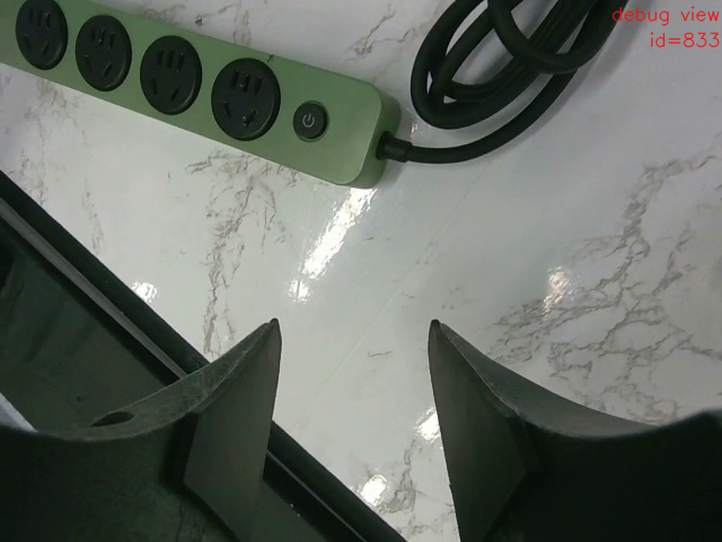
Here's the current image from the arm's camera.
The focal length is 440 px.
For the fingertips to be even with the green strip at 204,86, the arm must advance 12.5 cm.
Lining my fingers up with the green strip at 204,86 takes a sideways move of 7.2 cm to the left.
